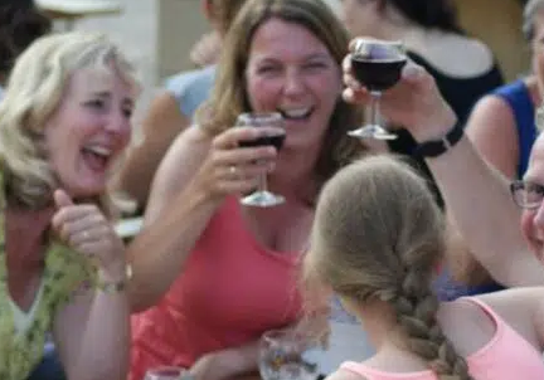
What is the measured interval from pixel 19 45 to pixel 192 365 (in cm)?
179

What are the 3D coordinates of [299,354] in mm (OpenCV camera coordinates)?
(48, 294, 7330)

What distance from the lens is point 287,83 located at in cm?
906

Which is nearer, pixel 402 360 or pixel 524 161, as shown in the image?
pixel 402 360

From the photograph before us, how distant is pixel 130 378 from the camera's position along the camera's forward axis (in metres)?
9.16

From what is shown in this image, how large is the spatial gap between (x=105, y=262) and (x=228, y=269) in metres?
0.82

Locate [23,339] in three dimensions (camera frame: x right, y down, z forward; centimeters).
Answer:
(-50, 30, 828)

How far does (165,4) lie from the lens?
65.6 feet

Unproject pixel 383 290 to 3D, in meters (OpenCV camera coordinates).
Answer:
(0.16, 0.15, 6.03)

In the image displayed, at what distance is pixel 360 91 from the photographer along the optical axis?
795cm

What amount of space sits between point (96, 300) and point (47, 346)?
5.01 ft

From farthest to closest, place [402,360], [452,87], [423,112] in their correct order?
1. [452,87]
2. [423,112]
3. [402,360]

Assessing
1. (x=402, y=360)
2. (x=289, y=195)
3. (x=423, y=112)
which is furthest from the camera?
(x=289, y=195)

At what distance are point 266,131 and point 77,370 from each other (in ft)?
2.18

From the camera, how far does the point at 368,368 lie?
6.02 metres

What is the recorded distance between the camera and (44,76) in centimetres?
839

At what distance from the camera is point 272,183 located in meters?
9.16

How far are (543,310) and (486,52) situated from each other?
5063 millimetres

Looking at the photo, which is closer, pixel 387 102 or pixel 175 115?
pixel 387 102

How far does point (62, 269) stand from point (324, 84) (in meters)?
0.98

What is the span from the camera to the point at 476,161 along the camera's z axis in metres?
7.81

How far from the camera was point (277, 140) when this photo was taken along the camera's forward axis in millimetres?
8555
